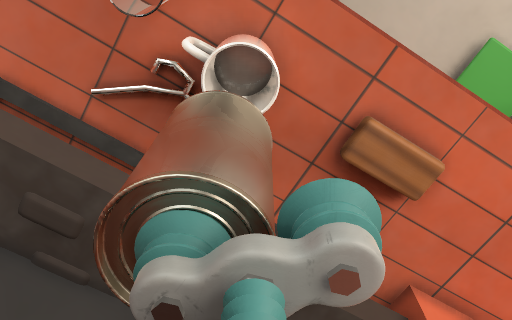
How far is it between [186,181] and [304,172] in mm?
496

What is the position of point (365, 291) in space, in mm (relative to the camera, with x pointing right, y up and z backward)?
(29, -35, -108)

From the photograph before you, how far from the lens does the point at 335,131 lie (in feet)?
1.931

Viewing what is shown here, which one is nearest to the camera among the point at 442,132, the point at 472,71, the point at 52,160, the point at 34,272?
the point at 52,160

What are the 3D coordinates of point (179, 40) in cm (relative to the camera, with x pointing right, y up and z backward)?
(-10.1, 15.8, -54.0)

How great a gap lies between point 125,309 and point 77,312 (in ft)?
0.215

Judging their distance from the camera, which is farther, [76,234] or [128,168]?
[128,168]

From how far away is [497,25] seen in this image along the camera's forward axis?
1365 mm

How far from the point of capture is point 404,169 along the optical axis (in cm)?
58.1

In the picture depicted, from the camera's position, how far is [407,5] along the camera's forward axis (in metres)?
1.343

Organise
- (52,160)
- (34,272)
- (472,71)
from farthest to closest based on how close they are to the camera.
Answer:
(472,71), (34,272), (52,160)

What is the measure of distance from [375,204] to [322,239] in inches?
1.13

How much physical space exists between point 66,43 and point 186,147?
1.579 feet

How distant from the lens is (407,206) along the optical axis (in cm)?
63.7

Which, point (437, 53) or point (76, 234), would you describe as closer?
point (76, 234)

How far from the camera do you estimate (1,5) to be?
0.524 metres

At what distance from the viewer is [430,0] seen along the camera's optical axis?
1.336 m

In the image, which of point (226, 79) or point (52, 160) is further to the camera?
point (226, 79)

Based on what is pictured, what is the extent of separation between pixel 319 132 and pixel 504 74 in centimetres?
111.6

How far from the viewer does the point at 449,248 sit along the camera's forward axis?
0.667 metres

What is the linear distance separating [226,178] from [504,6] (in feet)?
5.092

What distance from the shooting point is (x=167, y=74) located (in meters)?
0.558

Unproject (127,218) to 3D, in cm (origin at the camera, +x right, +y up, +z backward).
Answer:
(-4.2, -1.9, -13.3)
